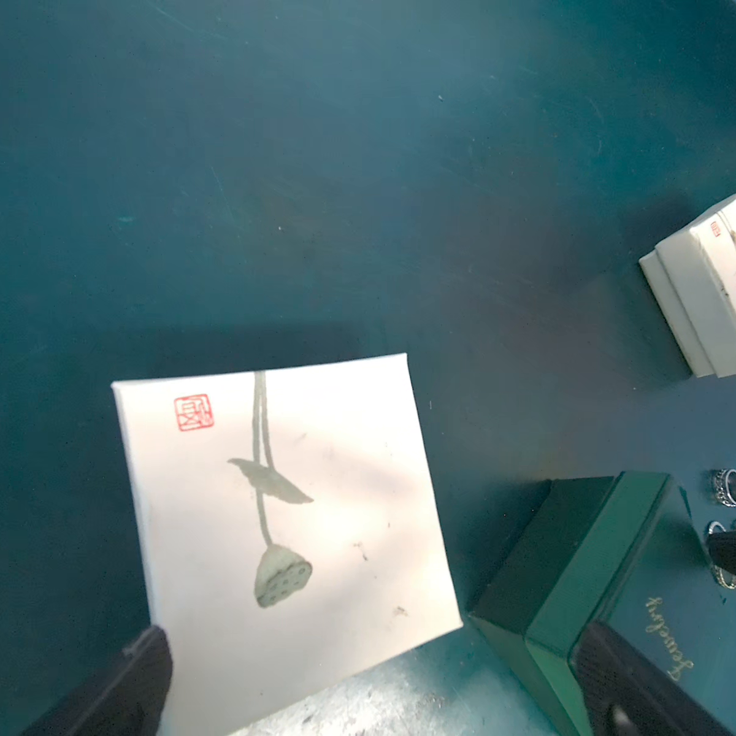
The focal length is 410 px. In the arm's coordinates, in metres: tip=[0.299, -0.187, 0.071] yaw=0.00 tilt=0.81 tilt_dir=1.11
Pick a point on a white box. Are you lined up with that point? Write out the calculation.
White box: pixel (297, 576)
Where the gripper would land if lowered vertically: (340, 598)
Gap right in the picture ≈ -0.012 m
Gap up in the picture ≈ 0.007 m
Picture right, in the arm's axes = (cos(yaw), sin(yaw)) = (cos(0.00), sin(0.00)) = (1.000, 0.000)
Picture up, in the arm's axes = (-sin(yaw), cos(yaw)) = (0.000, 1.000)
Move = gap right * picture right + gap up * picture up = -0.012 * (1.000, 0.000) + 0.007 * (0.000, 1.000) = (-0.012, 0.007) m
Target = tip + move = (0.299, -0.187) + (-0.012, 0.007) = (0.287, -0.180) m
Distance to move = sqrt((-0.012)^2 + 0.007^2) = 0.014 m
Lined up (within 0.02 m)? 0.014 < 0.02, so yes
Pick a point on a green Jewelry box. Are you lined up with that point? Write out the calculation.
Green Jewelry box: pixel (608, 558)
Where the gripper would land if lowered vertically: (340, 598)
Gap right in the picture ≈ 0.098 m
Gap up in the picture ≈ 0.006 m
Picture right, in the arm's axes = (cos(yaw), sin(yaw)) = (cos(0.00), sin(0.00)) = (1.000, 0.000)
Picture up, in the arm's axes = (-sin(yaw), cos(yaw)) = (0.000, 1.000)
Move = gap right * picture right + gap up * picture up = 0.098 * (1.000, 0.000) + 0.006 * (0.000, 1.000) = (0.098, 0.006) m
Target = tip + move = (0.299, -0.187) + (0.098, 0.006) = (0.397, -0.181) m
Distance to move = sqrt(0.098^2 + 0.006^2) = 0.098 m
Lined up (within 0.02 m)? 0.098 >= 0.02, so no
